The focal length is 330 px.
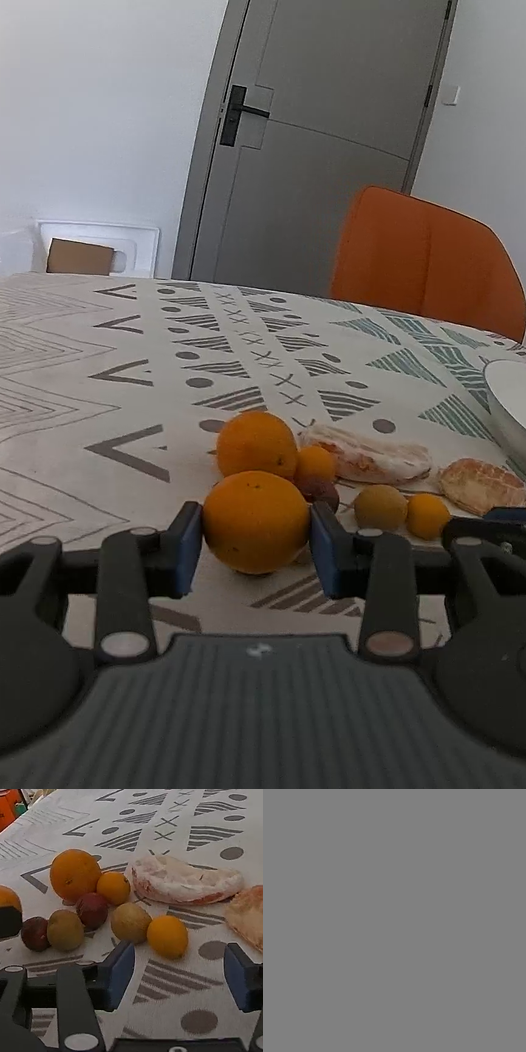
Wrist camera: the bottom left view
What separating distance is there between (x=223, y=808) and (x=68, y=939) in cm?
19.1

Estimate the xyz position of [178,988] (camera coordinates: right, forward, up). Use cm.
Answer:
(2.5, 17.7, -3.8)

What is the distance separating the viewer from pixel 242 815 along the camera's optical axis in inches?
10.71

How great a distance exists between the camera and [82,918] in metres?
0.23

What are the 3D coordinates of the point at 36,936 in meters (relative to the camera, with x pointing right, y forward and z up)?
(-0.068, 0.226, -0.013)

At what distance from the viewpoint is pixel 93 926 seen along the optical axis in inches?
9.00

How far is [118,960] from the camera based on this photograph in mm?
110

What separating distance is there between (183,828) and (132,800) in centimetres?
12.2

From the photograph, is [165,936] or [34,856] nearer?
[165,936]

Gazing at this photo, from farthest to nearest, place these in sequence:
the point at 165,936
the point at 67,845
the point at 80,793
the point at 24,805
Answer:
the point at 24,805 > the point at 80,793 > the point at 67,845 > the point at 165,936

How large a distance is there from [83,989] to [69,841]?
0.926ft

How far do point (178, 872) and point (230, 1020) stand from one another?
0.11 metres

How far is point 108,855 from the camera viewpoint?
29.1cm

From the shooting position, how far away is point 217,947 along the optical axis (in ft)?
0.62

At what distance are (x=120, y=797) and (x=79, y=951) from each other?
9.58 inches

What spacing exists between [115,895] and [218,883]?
0.07m

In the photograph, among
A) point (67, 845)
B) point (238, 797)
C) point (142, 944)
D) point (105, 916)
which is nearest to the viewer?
point (142, 944)

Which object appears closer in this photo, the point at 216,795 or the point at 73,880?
the point at 73,880

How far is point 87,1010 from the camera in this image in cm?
7.5

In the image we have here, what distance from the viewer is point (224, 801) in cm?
30.2

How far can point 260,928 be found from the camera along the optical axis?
17.5 cm

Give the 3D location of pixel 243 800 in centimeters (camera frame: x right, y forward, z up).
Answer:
(11.0, 29.5, 11.9)

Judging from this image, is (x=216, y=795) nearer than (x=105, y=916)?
No
